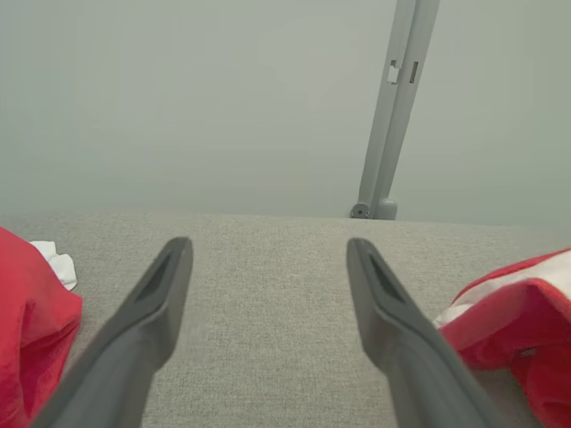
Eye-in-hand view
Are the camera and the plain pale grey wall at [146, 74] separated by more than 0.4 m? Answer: yes
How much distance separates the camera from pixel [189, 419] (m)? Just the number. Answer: 0.211
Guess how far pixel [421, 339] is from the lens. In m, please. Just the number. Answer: 0.074
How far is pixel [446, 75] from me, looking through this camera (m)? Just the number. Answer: 0.687
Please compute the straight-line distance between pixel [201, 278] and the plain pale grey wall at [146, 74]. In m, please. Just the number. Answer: 0.437
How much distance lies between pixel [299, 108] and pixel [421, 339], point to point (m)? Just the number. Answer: 0.634
